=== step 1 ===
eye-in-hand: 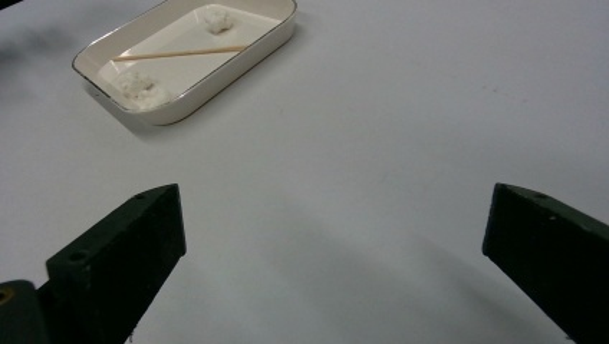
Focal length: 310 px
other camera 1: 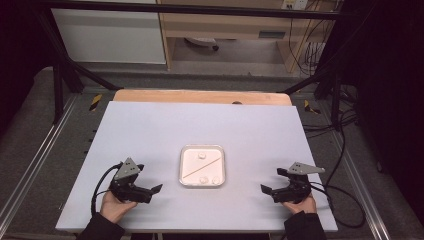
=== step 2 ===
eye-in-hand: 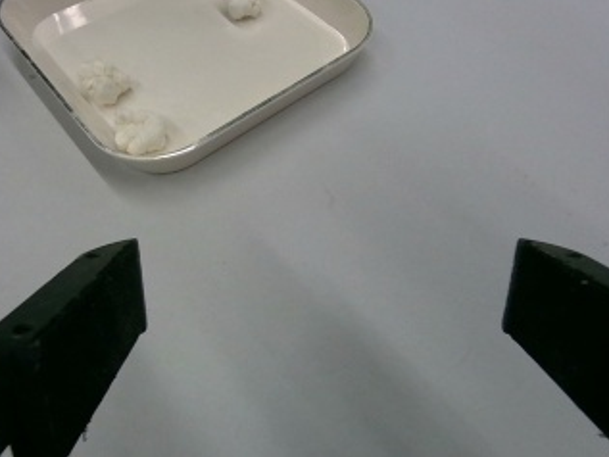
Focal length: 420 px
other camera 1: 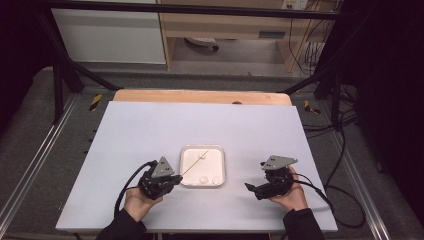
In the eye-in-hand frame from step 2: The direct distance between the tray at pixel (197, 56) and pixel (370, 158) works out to 105 millimeters.
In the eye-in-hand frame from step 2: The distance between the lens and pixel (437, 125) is 202 millimeters.
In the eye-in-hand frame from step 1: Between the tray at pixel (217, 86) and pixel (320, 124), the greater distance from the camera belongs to the tray at pixel (217, 86).
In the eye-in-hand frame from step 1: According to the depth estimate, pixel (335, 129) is 169 millimeters from the camera.
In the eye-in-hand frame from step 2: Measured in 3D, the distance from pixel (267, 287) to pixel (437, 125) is 115 millimeters.
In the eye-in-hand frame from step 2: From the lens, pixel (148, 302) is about 150 millimeters away.
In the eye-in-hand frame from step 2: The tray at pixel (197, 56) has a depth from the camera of 213 millimeters.
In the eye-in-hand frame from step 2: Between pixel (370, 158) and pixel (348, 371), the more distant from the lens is pixel (370, 158).
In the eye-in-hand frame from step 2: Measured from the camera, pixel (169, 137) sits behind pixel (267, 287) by 29 millimeters.
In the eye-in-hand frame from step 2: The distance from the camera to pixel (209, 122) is 191 millimeters.
